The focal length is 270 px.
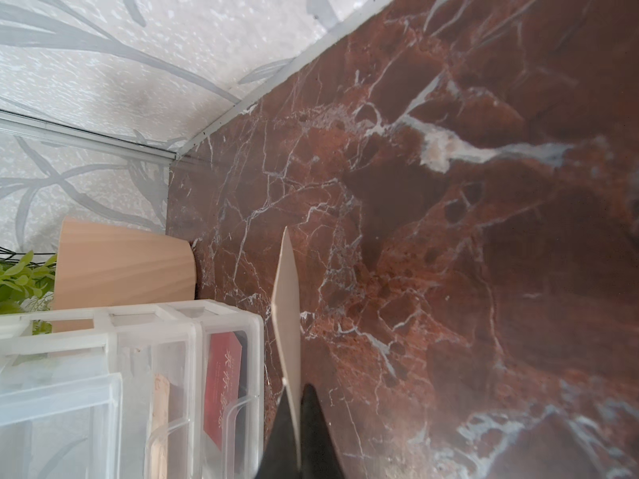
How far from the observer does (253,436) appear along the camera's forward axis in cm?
27.0

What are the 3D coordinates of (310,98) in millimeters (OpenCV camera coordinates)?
(-10, -120, 248)

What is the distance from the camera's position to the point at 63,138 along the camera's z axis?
21.11 inches

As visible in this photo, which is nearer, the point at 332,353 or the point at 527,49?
the point at 527,49

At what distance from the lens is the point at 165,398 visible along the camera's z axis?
0.226 m

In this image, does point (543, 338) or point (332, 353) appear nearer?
point (543, 338)

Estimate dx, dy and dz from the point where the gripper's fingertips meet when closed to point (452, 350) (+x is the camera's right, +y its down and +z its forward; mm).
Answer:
(77, 3, 53)

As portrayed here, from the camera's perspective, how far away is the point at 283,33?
27.1 cm

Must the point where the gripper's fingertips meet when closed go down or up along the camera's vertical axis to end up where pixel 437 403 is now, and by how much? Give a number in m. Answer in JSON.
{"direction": "down", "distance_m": 0.032}

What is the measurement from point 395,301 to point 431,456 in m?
0.078

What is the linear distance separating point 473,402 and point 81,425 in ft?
0.636

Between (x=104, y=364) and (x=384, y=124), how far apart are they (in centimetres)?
26.0

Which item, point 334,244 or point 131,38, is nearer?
point 334,244

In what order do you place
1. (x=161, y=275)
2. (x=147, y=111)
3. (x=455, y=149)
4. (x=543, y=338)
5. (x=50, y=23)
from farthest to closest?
(x=147, y=111), (x=161, y=275), (x=50, y=23), (x=455, y=149), (x=543, y=338)

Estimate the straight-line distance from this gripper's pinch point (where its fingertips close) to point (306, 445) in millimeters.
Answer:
28

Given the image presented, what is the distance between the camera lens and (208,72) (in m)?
0.341

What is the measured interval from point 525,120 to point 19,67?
0.587m

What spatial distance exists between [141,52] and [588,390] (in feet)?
1.511

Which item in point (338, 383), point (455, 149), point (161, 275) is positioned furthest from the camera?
point (161, 275)

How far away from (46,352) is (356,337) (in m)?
0.237

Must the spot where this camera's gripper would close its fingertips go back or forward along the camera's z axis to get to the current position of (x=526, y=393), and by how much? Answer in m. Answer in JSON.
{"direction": "forward", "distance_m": 0.031}

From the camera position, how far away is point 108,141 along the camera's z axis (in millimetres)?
586

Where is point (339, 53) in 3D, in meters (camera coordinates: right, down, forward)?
(0.015, -0.142, 0.223)

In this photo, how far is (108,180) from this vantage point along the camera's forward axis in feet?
2.001

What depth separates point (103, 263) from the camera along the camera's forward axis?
34.8cm

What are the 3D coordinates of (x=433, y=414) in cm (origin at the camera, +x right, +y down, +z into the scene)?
(6.1, 8.9, 15.3)

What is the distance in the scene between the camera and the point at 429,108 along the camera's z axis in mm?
165
